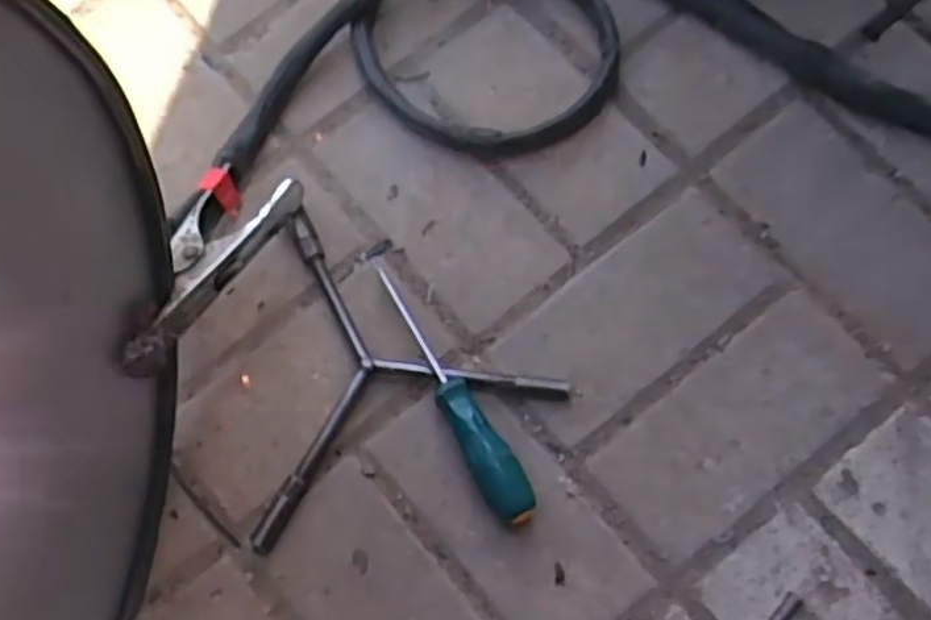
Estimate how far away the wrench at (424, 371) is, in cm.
54.5
